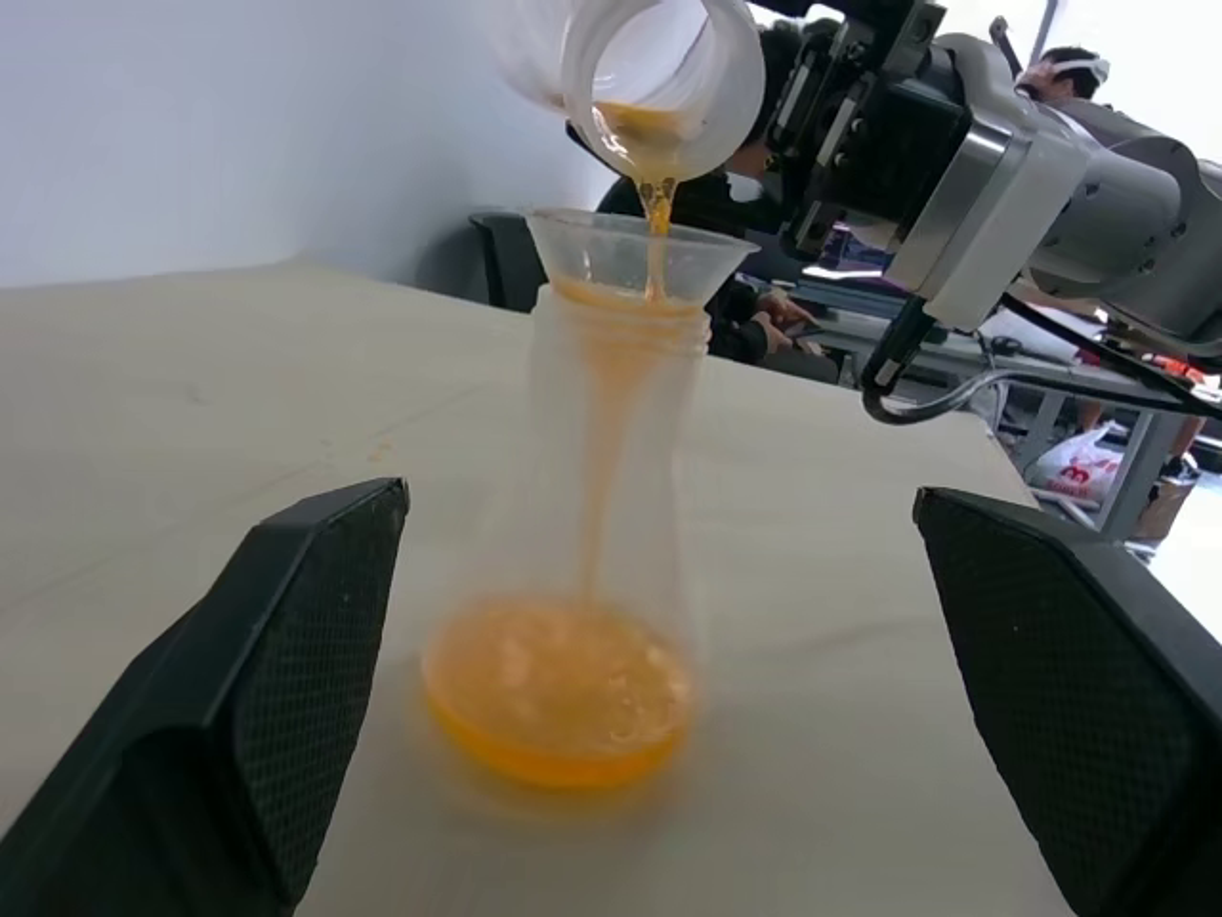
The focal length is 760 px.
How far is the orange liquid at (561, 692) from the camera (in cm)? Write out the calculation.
True size ≈ 8.2 cm
Edge pixels: (428, 692), (690, 692)
Size in pixels = 690 − 428 = 262 px
Depth = focal length × true size / size in pixels = 760 × 8.2 / 262 = 23.8 cm
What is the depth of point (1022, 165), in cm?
18.6
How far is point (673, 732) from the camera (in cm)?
22.7
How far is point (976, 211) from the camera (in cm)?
19.4
